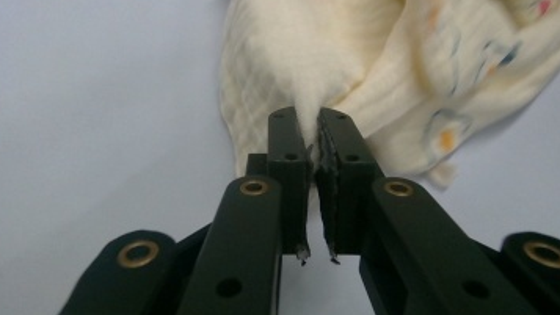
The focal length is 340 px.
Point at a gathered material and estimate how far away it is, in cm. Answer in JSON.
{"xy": [320, 76], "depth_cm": 12.2}
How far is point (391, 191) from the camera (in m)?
0.075
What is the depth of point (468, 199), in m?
0.153
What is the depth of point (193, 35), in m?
0.171
